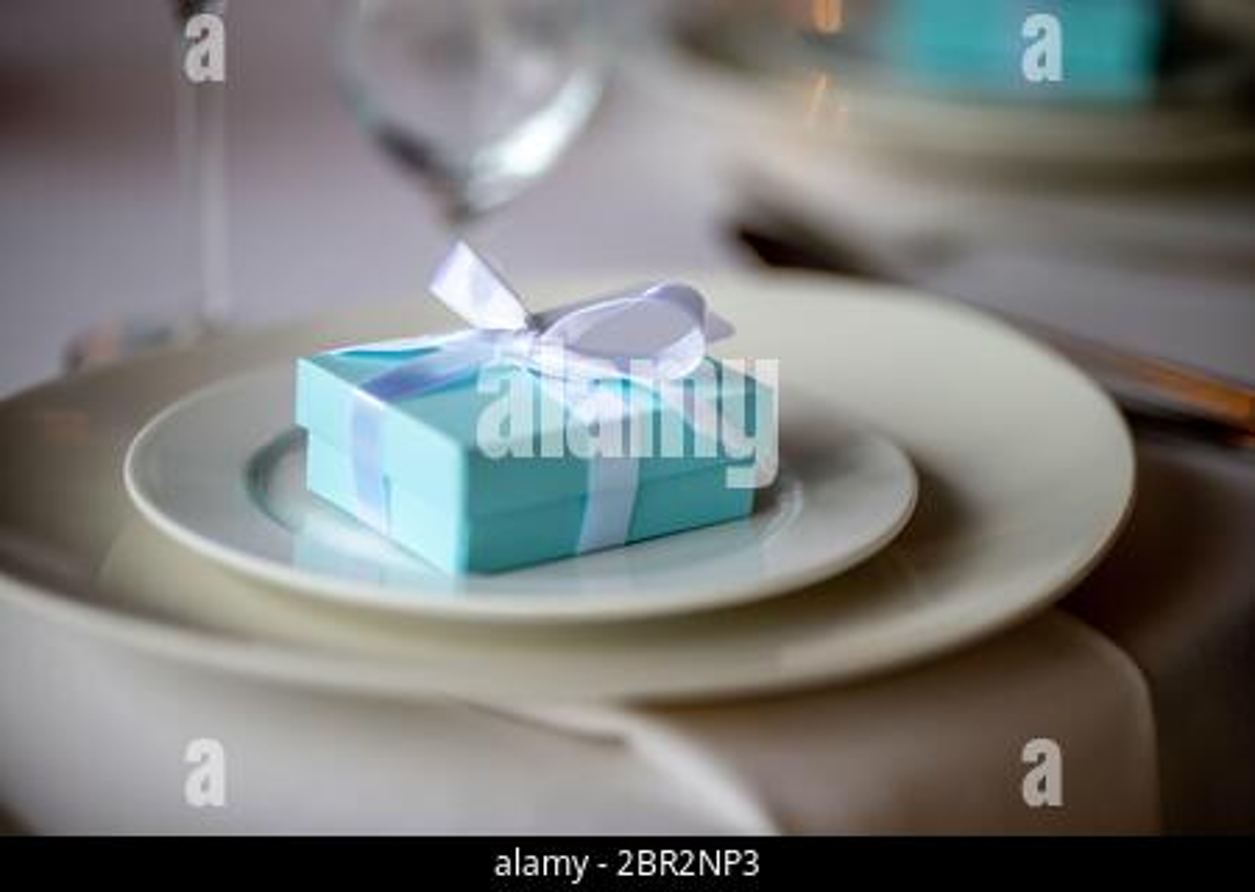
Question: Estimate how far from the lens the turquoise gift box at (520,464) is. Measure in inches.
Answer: 25.4 inches

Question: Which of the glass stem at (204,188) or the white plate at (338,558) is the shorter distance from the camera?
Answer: The white plate

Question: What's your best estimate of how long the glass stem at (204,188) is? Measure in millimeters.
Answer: 93 millimeters

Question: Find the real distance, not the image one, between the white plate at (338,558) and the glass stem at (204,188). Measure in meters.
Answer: 0.334 meters

